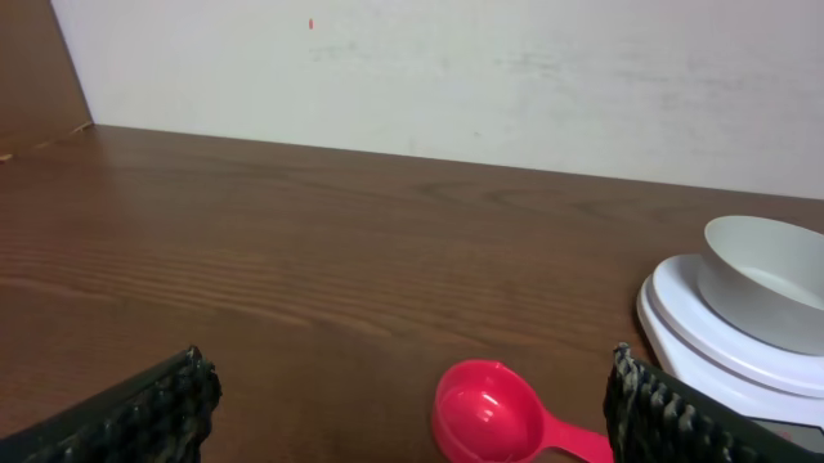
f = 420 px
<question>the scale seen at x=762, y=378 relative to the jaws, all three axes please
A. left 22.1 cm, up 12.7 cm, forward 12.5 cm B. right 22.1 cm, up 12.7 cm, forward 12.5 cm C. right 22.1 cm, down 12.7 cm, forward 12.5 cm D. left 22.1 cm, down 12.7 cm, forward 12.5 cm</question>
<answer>C. right 22.1 cm, down 12.7 cm, forward 12.5 cm</answer>
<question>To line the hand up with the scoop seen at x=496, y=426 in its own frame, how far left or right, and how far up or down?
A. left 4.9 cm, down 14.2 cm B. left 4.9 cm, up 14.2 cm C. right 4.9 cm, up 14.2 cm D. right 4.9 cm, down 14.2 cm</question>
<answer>D. right 4.9 cm, down 14.2 cm</answer>
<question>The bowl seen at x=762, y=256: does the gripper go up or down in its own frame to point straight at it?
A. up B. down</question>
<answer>B. down</answer>
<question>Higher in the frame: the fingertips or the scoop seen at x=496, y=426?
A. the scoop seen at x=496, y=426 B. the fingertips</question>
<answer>B. the fingertips</answer>
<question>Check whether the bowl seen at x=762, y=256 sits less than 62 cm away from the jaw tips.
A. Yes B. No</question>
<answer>A. Yes</answer>
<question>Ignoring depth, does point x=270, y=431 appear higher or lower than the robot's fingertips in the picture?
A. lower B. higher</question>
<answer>A. lower</answer>
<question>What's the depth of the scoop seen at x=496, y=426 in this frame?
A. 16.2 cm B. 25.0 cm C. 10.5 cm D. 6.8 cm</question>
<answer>B. 25.0 cm</answer>
